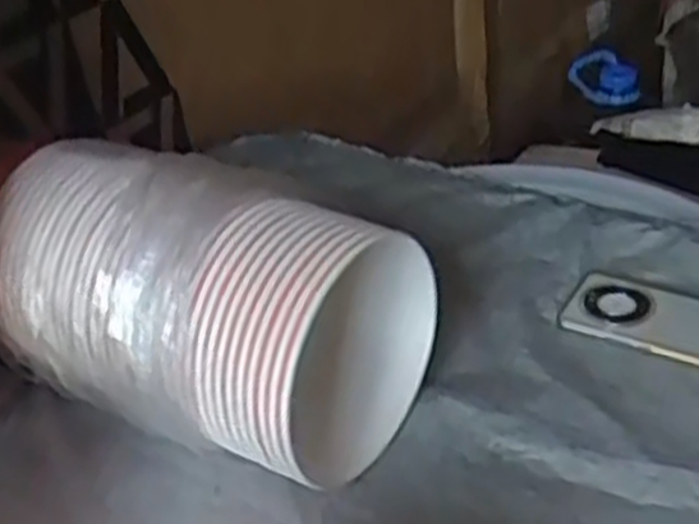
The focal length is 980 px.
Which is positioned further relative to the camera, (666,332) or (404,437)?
(666,332)

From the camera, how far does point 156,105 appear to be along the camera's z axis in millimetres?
918

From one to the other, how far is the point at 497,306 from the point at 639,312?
108mm

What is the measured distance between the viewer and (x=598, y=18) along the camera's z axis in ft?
4.984

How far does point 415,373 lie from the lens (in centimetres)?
65.8

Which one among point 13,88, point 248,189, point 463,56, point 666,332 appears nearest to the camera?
point 248,189

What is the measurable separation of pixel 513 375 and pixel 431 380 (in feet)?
0.192

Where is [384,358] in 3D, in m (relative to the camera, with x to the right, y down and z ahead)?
(0.023, 0.064, 0.655)

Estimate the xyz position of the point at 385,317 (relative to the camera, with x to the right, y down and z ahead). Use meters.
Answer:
(0.023, 0.036, 0.638)

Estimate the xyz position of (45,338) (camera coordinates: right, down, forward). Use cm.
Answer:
(-19.4, 4.8, 63.2)

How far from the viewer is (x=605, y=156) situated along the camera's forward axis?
3.917 feet

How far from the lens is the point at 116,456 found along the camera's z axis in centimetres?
65.4

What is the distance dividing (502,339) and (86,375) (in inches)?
11.90

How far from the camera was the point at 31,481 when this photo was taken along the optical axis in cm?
64.3

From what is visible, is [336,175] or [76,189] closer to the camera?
[76,189]

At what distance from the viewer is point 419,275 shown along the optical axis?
0.613m

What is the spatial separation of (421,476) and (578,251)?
0.275m

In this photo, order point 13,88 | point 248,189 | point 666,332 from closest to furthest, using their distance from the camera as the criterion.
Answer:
1. point 248,189
2. point 666,332
3. point 13,88

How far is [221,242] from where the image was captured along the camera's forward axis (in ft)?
1.862

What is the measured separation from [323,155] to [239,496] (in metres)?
0.462

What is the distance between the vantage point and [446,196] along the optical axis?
88.9 centimetres

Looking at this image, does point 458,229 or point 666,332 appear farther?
point 458,229

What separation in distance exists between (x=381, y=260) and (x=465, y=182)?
1.126 feet
